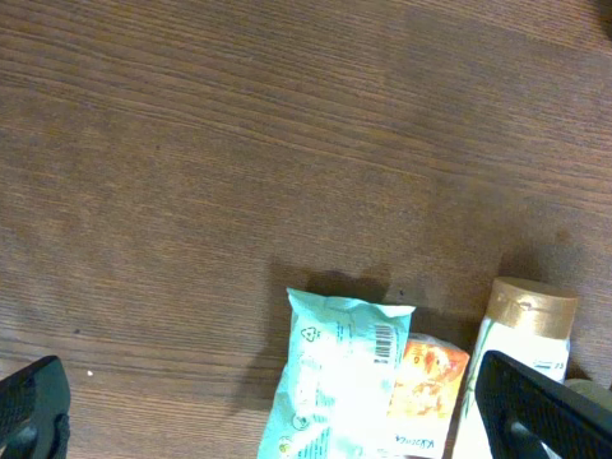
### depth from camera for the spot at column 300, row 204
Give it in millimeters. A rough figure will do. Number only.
271

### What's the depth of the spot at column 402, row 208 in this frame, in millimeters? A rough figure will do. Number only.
285

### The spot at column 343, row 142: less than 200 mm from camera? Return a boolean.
False

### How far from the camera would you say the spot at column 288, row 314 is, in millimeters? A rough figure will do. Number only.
276

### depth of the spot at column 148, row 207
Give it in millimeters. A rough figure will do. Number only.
253

